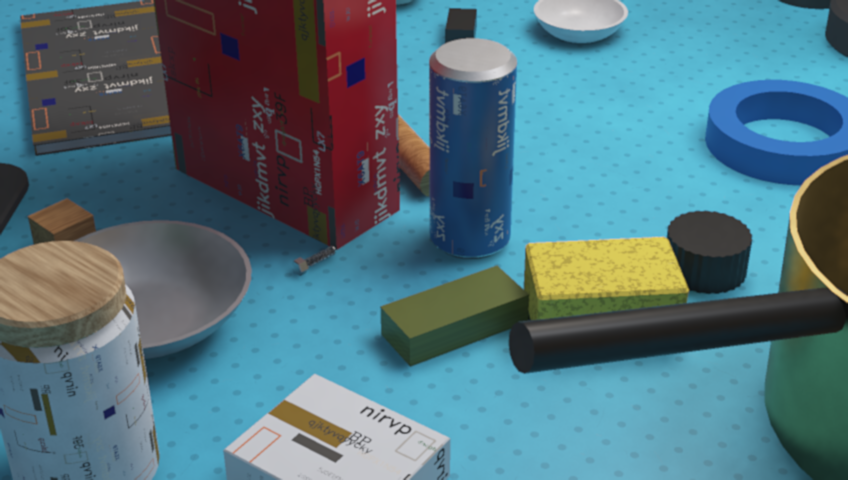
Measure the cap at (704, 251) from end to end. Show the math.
Actual size ≈ 4.8 cm
Opposite edges: (671, 247), (749, 257)
Size in pixels = √((749 − 671)² + (257 − 247)²) = 79 px
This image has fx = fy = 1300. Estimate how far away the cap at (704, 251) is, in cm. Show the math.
Distance = focal length × actual size / size in pixels = 1300 × 4.8 / 79 = 79.0 cm
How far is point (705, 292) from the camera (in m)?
0.802
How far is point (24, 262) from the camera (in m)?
0.618
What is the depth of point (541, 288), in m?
0.740
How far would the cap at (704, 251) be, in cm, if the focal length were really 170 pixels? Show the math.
Distance = focal length × actual size / size in pixels = 170 × 4.8 / 79 = 10.3 cm
